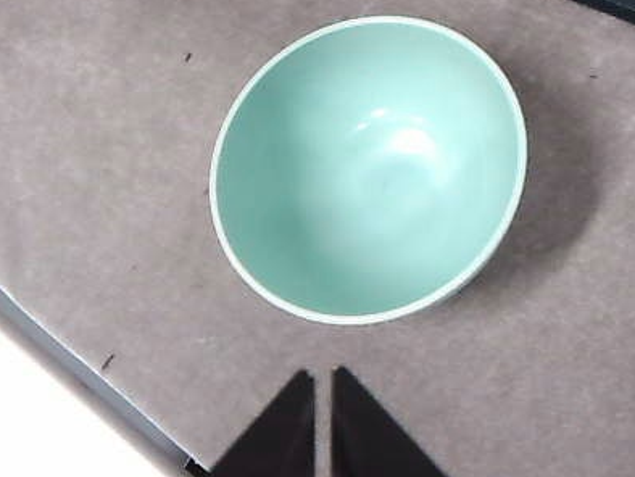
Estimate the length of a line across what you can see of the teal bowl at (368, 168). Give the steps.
True size ≈ 12.1 cm
Opposite edges: (211, 170), (524, 170)
Apparent size = 524 - 211 = 313 px
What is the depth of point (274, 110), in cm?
30.5
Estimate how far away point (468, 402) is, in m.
0.283
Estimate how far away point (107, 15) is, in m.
0.404
